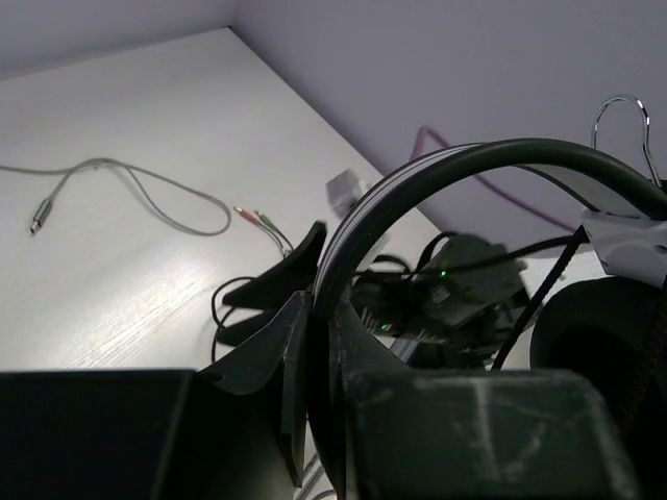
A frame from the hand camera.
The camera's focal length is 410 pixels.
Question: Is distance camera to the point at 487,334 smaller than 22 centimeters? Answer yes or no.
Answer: no

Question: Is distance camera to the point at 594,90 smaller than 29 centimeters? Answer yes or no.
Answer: no

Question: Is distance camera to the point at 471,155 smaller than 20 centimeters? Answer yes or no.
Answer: yes

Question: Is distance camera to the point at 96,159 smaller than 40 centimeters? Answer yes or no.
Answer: no

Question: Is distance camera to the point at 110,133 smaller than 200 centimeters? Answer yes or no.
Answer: yes

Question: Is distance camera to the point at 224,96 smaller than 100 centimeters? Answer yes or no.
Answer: yes

